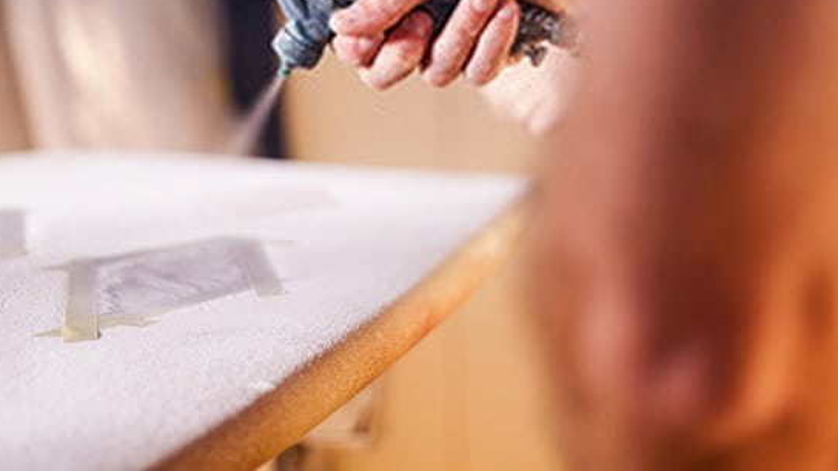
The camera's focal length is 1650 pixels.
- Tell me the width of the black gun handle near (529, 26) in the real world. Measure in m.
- 0.028 m.
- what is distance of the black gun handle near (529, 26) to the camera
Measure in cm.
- 87.1 cm.
